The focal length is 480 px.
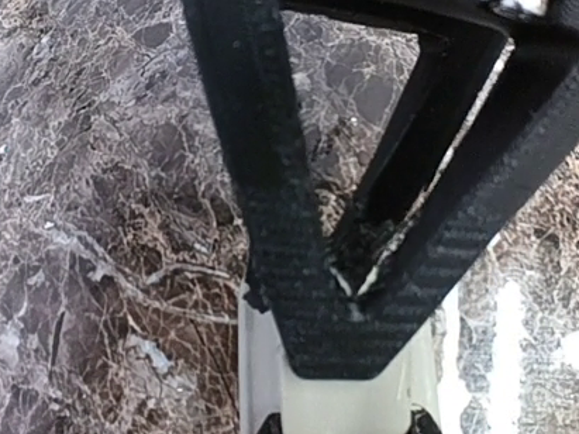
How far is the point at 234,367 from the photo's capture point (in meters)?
0.130

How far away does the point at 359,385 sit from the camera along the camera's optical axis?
0.093 meters

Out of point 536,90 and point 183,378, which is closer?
point 536,90

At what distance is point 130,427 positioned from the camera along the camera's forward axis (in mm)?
123

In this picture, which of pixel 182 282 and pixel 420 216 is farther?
pixel 182 282

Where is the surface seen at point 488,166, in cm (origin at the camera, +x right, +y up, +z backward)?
(2.8, 0.7, -6.3)

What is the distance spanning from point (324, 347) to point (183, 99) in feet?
0.399

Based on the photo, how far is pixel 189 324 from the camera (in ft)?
0.446

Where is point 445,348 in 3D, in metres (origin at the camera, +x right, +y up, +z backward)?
(0.044, -0.038, -0.129)

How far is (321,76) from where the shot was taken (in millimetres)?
175

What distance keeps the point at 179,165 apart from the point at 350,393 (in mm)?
98

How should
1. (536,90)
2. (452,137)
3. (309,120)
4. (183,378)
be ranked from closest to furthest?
1. (536,90)
2. (452,137)
3. (183,378)
4. (309,120)

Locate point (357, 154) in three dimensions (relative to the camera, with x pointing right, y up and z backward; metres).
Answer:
(0.022, 0.021, -0.159)

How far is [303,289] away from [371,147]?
0.096 metres

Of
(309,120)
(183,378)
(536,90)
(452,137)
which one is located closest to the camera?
(536,90)

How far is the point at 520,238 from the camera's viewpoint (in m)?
0.142

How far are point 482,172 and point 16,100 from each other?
0.187 metres

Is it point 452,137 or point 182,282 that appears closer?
point 452,137

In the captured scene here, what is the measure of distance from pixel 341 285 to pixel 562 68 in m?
0.049

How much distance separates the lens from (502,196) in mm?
65

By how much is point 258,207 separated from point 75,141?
0.420ft

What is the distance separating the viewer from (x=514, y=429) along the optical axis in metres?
0.117

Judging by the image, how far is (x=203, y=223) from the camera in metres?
0.150
